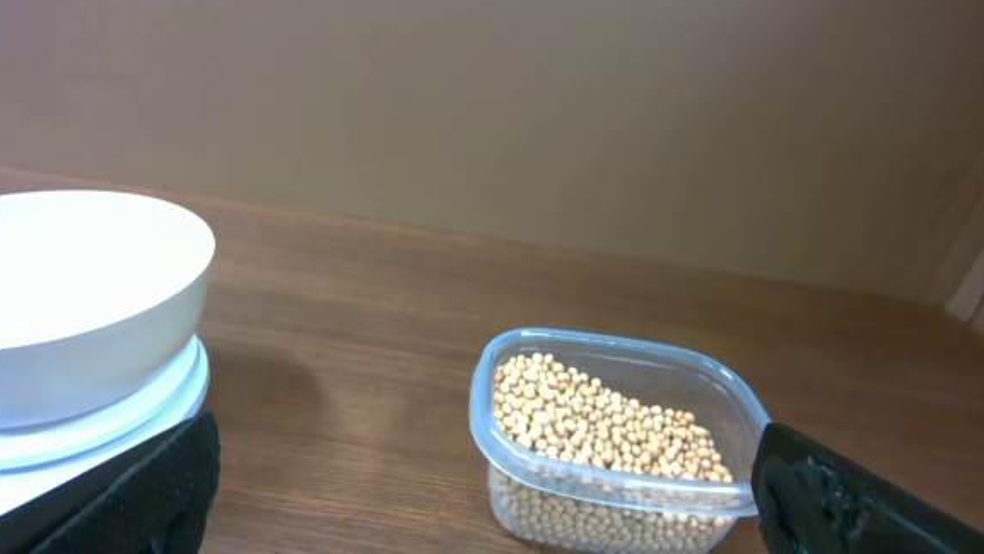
Robot self-check: advance 120 mm in gripper direction; still short of the bowl at <77, 264>? True or false?
=> true
Do I correct left or right to get aligned with the bowl at <77, 264>?
=> left
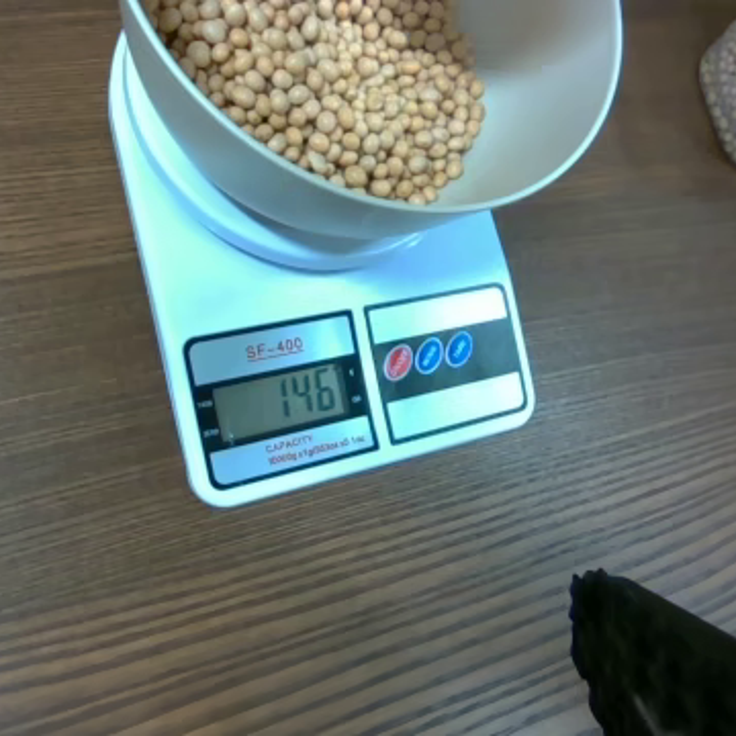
Robot self-check: advance 100 mm in gripper direction; still short of the display at <268, 405>? True or false?
=> true
Do I correct left or right to get aligned with the scale at <346, 360>?
=> right
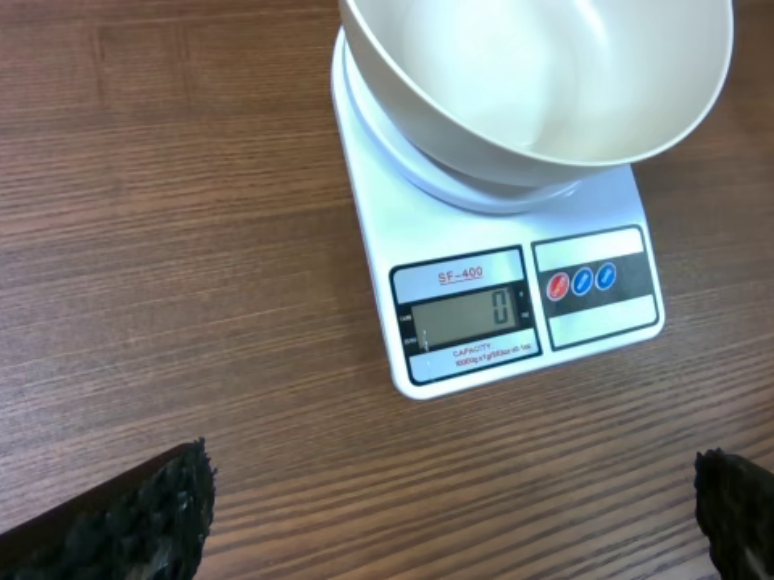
Robot self-check: advance 110 mm in gripper direction; still short of the display at <474, 314>? True or false?
=> true
Do I correct left or right to get aligned with the scale at <515, 266>?
=> right
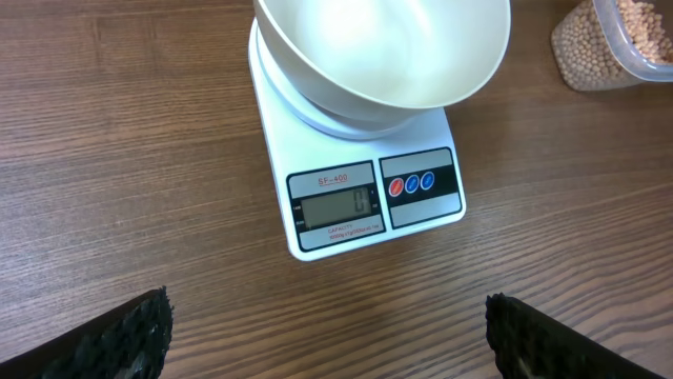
Robot self-check: advance 280 mm in gripper direction; still short of the display at <344, 205>? True or false?
=> false
Do I correct left or right to get aligned with the scale at <370, 183>?
=> right
